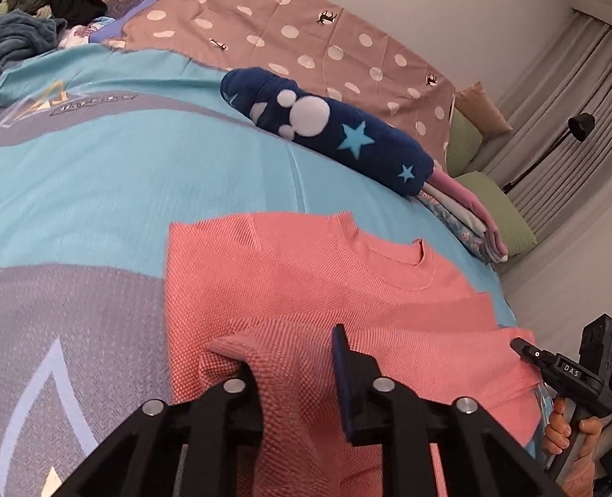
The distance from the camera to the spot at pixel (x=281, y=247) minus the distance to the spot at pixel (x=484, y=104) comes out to -912 mm.
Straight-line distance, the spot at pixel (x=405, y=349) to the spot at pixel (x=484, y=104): 1558 mm.
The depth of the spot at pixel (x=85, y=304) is 107 mm.
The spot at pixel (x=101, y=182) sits 168 mm from the camera.
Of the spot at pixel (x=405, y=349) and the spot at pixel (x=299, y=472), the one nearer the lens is the spot at pixel (x=299, y=472).
